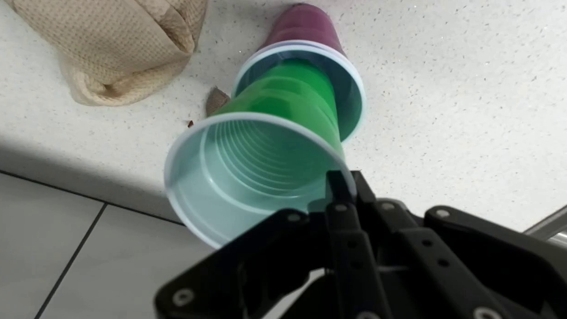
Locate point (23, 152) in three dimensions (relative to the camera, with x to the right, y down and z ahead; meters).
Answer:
(-0.376, -0.011, 0.488)

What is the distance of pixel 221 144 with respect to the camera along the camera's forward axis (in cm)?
19.8

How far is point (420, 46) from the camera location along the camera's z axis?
0.32 m

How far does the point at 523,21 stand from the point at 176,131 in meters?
0.38

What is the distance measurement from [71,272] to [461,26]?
0.56 meters

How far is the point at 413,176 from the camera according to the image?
0.43m

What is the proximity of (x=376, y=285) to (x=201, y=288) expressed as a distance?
45 mm

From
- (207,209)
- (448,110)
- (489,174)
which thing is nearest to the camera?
(207,209)

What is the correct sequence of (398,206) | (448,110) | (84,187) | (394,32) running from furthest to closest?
(84,187) > (448,110) > (394,32) > (398,206)

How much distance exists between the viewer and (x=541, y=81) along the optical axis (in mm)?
325

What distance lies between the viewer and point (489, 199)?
0.44 metres

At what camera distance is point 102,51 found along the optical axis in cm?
29.8

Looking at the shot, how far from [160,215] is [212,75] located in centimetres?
29.6

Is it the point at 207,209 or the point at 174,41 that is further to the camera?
the point at 174,41

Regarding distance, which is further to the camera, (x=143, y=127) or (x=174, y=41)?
(x=143, y=127)

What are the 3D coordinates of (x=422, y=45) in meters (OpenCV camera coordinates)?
(0.130, -0.107, 0.317)

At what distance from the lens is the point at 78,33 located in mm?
279

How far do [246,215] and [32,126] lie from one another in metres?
0.41

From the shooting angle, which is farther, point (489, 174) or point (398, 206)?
point (489, 174)

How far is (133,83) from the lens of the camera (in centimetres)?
34.7

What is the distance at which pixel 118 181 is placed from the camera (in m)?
0.51

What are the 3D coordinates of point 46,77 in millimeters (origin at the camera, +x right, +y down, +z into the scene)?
(-277, -96, 394)

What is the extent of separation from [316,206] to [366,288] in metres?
0.11
